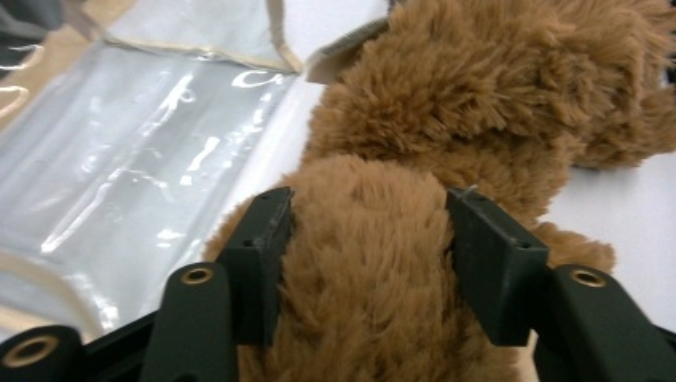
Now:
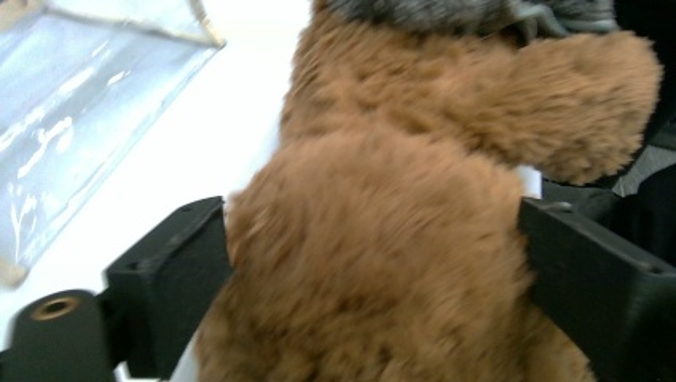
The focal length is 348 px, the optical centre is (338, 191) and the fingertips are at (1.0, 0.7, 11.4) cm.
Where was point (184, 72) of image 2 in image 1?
[263, 104]
